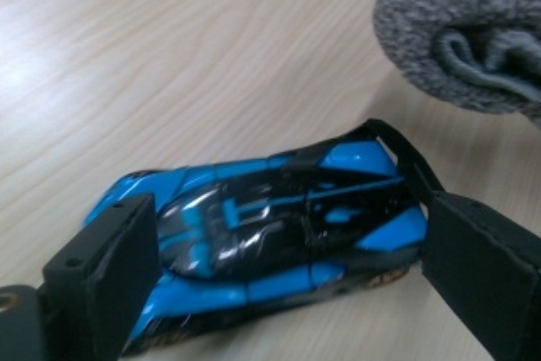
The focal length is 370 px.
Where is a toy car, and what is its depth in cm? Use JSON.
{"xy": [292, 228], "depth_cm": 13.5}
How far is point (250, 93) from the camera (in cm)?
21.7
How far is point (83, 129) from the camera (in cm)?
19.1
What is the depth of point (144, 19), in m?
0.244
